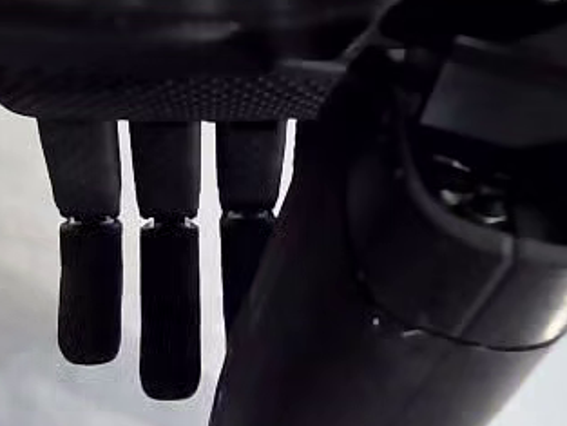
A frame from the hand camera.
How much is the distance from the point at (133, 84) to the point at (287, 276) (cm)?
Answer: approximately 3.2cm
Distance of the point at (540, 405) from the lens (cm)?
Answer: approximately 24.8cm
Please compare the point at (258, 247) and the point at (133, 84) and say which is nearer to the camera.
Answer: the point at (133, 84)
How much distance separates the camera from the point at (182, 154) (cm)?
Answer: approximately 13.3cm
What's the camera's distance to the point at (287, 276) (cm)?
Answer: approximately 6.9cm
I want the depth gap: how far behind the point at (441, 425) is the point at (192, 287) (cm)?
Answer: approximately 7.7cm
